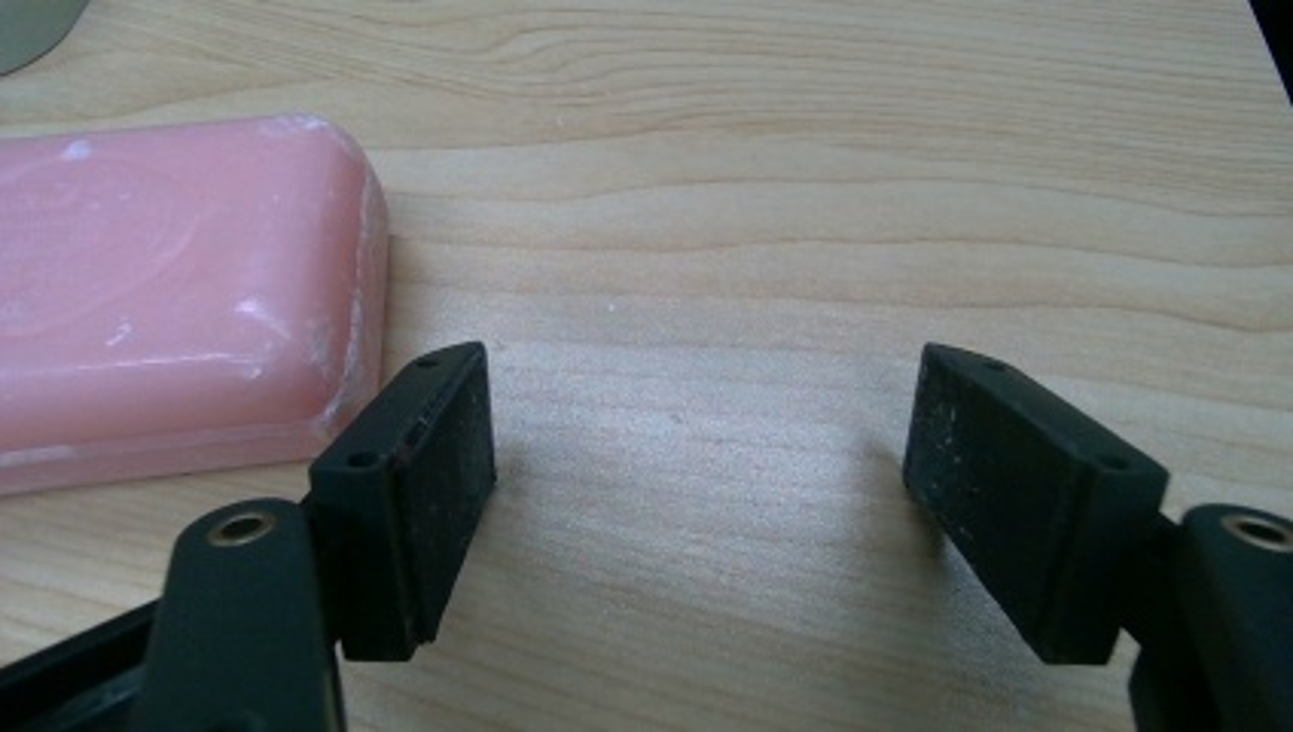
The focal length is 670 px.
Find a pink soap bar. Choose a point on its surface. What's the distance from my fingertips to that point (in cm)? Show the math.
Where the fingertips would meet: pixel (697, 404), depth ≈ 11.2 cm
Pink soap bar: pixel (196, 233), depth ≈ 9.3 cm
Forward = object depth - fingertip depth = 9.3 - 11.2 = -1.9 cm
Right of the fingertips ≈ -7.2 cm
Down from the fingertips ≈ -2.5 cm
Straight-line distance = √(forward² + right² + down²) = √((-1.9)² + (-7.2)² + (-2.5)²) = 7.9 cm
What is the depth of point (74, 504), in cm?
10.3
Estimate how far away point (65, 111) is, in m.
0.15
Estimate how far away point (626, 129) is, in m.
0.14
